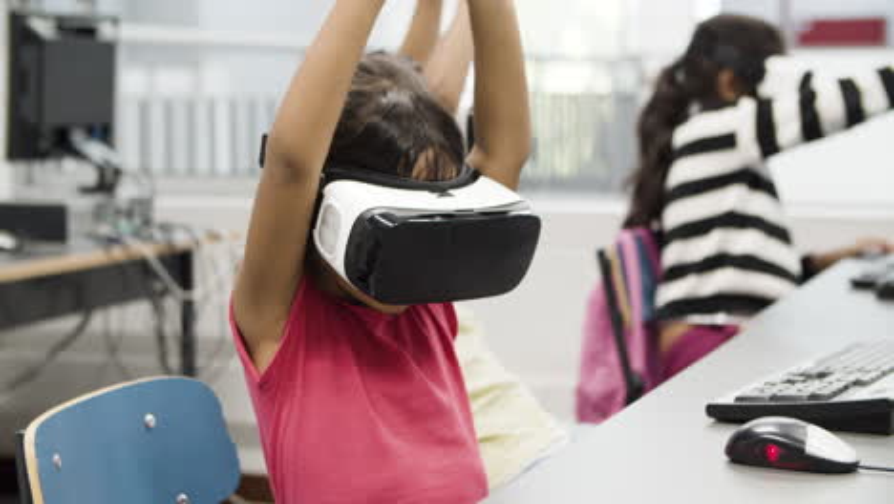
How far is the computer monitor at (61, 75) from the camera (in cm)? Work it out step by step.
Opposite edges: (60, 14), (60, 155)
Real size ≈ 37.2 cm
Apparent size = 155 - 14 = 141 px
Focal length ≈ 1140 px
Depth = focal length · real size / apparent size = 1140 · 37.2 / 141 = 300.8 cm
